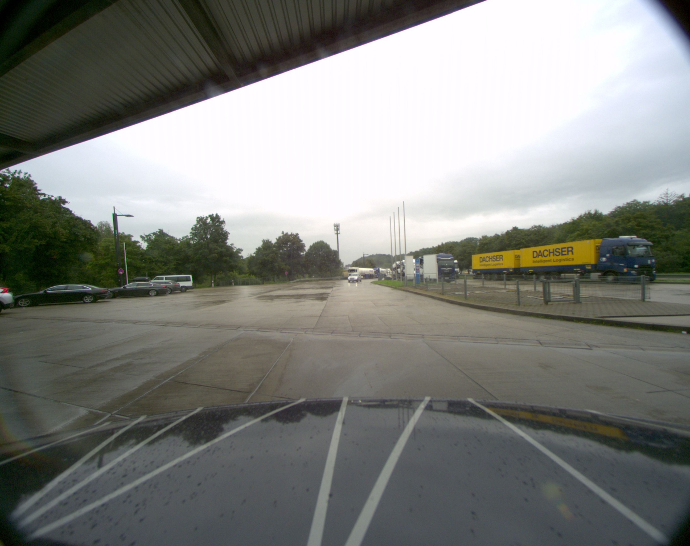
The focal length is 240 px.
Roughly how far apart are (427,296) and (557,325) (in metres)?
7.92

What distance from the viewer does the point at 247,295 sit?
69.2ft

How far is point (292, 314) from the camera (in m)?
10.1

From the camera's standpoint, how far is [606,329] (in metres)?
6.11

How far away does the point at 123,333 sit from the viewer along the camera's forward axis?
7726 mm

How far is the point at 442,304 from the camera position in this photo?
12.0 m

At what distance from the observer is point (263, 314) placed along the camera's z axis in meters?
10.3

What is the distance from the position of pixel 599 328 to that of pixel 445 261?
24694 millimetres

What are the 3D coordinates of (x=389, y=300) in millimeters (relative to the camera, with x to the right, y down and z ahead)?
(2561, 1453, 14319)

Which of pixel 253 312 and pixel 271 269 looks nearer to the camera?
pixel 253 312

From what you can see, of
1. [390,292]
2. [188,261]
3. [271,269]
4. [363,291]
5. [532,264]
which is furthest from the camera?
[271,269]

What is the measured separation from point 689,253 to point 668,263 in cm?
331

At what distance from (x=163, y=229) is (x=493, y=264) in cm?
8883

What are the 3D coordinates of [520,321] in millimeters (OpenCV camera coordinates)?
(5451, 1440, 7566)

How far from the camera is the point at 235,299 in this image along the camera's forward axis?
57.7ft

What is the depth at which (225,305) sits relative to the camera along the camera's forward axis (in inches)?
556

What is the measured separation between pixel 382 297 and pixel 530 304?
328 inches

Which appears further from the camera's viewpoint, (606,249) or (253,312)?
(606,249)

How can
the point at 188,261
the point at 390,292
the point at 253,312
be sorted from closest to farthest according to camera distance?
1. the point at 253,312
2. the point at 390,292
3. the point at 188,261

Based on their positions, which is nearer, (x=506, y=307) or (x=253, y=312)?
(x=506, y=307)

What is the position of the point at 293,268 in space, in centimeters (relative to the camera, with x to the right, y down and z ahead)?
(-1289, -178, 5944)

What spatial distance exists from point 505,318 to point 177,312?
14.0 meters

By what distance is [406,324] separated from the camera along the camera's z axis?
299 inches
